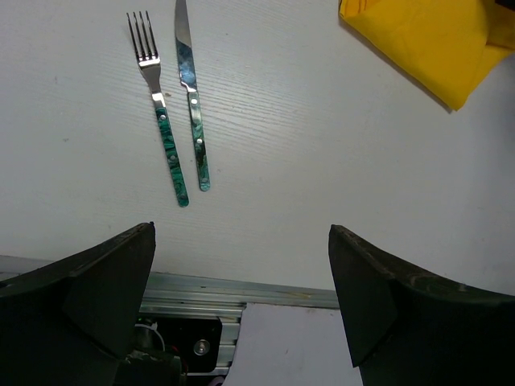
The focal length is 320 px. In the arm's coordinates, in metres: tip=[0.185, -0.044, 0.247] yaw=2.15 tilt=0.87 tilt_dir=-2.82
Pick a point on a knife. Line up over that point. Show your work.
Knife: pixel (183, 38)
Where the gripper would land: (189, 200)
Error right in the picture ~ -0.007 m
Error up in the picture ~ 0.186 m
Picture right, in the arm's axes = (cos(yaw), sin(yaw)) = (cos(2.15), sin(2.15)) = (-0.547, 0.837)
Picture up, in the arm's axes = (-sin(yaw), cos(yaw)) = (-0.837, -0.547)
Move = error right * picture right + error up * picture up = -0.007 * (-0.547, 0.837) + 0.186 * (-0.837, -0.547) = (-0.152, -0.108) m
Goal = tip + move = (0.185, -0.044) + (-0.152, -0.108) = (0.033, -0.152) m
Distance to move = sqrt((-0.152)**2 + (-0.108)**2) = 0.186 m
Already lined up (within 0.02 m)? 0.186 >= 0.02, so no
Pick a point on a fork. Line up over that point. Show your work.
Fork: pixel (147, 56)
Where the gripper would land: (189, 200)
Error right in the picture ~ -0.046 m
Error up in the picture ~ 0.162 m
Picture right, in the arm's axes = (cos(yaw), sin(yaw)) = (cos(2.15), sin(2.15)) = (-0.547, 0.837)
Picture up, in the arm's axes = (-sin(yaw), cos(yaw)) = (-0.837, -0.547)
Move = error right * picture right + error up * picture up = -0.046 * (-0.547, 0.837) + 0.162 * (-0.837, -0.547) = (-0.110, -0.127) m
Goal = tip + move = (0.185, -0.044) + (-0.110, -0.127) = (0.075, -0.171) m
Distance to move = sqrt((-0.110)**2 + (-0.127)**2) = 0.168 m
Already lined up (within 0.02 m)? 0.168 >= 0.02, so no
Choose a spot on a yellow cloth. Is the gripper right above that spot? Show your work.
Yellow cloth: pixel (447, 43)
Where the gripper would land: (189, 200)
Error right in the picture ~ 0.342 m
Error up in the picture ~ 0.211 m
Picture right, in the arm's axes = (cos(yaw), sin(yaw)) = (cos(2.15), sin(2.15)) = (-0.547, 0.837)
Picture up, in the arm's axes = (-sin(yaw), cos(yaw)) = (-0.837, -0.547)
Move = error right * picture right + error up * picture up = 0.342 * (-0.547, 0.837) + 0.211 * (-0.837, -0.547) = (-0.364, 0.171) m
Goal = tip + move = (0.185, -0.044) + (-0.364, 0.171) = (-0.179, 0.127) m
Distance to move = sqrt((-0.364)**2 + 0.171**2) = 0.402 m
Lined up (within 0.02 m)? 0.402 >= 0.02, so no
